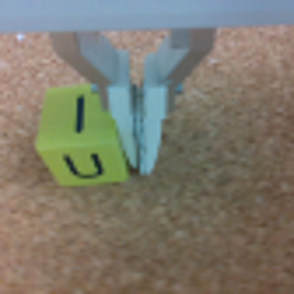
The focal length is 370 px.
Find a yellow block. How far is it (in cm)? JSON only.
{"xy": [78, 141], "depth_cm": 17.0}
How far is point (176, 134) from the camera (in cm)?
19.6
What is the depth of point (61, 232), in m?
0.169
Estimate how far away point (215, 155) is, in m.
0.187
